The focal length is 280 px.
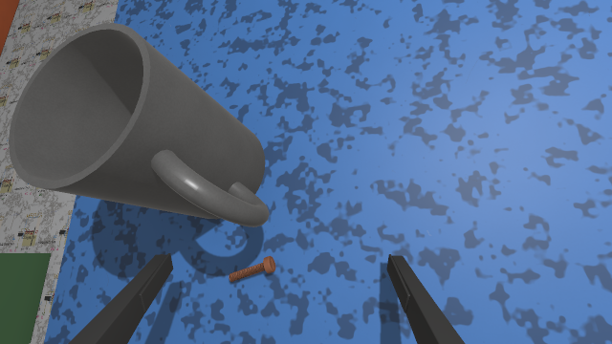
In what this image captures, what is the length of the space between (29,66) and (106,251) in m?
2.001

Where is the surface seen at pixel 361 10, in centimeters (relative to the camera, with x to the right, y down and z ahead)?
(4.0, -11.5, 19.9)

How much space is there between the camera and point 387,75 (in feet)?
0.589

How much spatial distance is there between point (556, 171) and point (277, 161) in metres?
0.152

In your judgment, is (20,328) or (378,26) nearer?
(378,26)

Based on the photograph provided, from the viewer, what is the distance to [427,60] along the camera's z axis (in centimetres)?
17.5

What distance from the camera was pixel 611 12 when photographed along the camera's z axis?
0.498ft

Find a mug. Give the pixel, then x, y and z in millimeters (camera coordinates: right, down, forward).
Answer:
[162,125], at (-54, -17, 104)

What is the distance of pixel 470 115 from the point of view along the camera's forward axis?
0.520ft

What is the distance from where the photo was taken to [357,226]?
6.29 inches

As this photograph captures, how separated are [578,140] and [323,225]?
0.452 ft

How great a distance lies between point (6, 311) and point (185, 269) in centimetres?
130.0

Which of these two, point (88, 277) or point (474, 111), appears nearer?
point (474, 111)

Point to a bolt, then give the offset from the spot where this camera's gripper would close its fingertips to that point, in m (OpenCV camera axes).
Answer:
(254, 269), offset (-0.017, 0.012, 0.022)

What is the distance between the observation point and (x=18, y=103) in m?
0.117

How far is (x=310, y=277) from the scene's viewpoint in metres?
0.160

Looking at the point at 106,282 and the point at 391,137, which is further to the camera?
the point at 106,282

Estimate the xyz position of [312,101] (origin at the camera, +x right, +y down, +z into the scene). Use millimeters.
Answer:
(4, -48, 190)

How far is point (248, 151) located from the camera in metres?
0.165
